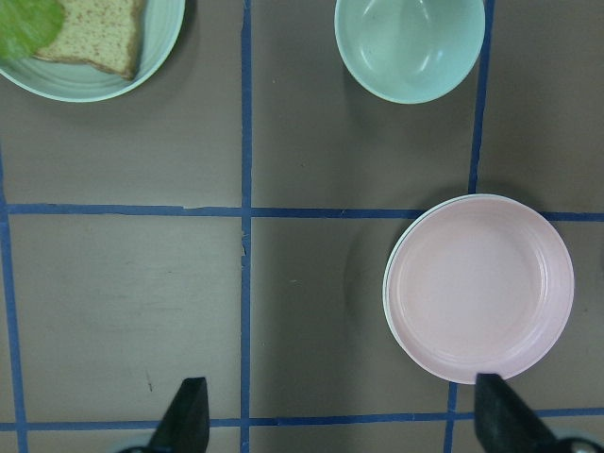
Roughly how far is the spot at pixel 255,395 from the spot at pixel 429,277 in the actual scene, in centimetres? Roughly 23.8 cm
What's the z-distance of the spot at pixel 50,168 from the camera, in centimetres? Roughly 44.0 cm
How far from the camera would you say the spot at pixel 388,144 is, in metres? Roughly 0.468 m
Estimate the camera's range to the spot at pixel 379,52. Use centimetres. Roughly 44.5 cm
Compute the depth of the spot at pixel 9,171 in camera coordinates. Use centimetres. Roughly 43.7 cm
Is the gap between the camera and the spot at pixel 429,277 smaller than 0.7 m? Yes
